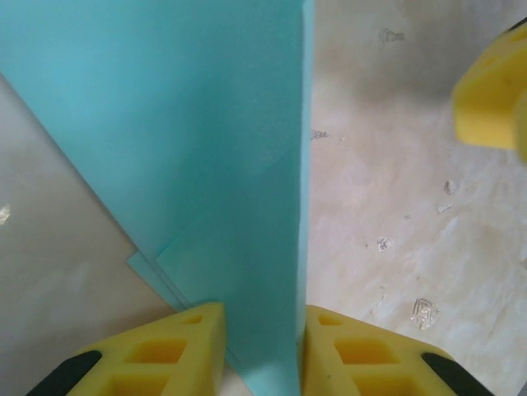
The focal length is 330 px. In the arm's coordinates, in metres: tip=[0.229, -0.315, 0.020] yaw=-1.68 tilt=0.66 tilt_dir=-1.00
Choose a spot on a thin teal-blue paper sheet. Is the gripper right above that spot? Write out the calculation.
Thin teal-blue paper sheet: at (174, 102)
Going straight down, the gripper lands at: (257, 316)
Offset right in the image: about -0.023 m
Offset up in the image: about 0.061 m
Image right, in the arm's axes = (cos(yaw), sin(yaw)) = (cos(-1.68), sin(-1.68)) = (-0.109, -0.994)
Image up, in the arm's axes = (-sin(yaw), cos(yaw)) = (0.994, -0.109)
Move = offset right * image right + offset up * image up = -0.023 * (-0.109, -0.994) + 0.061 * (0.994, -0.109) = (0.063, 0.016) m
New position = tip + move = (0.229, -0.315) + (0.063, 0.016) = (0.292, -0.299) m
Distance to move = sqrt(0.063^2 + 0.016^2) = 0.065 m
Lined up (within 0.02 m)? 0.065 >= 0.02, so no
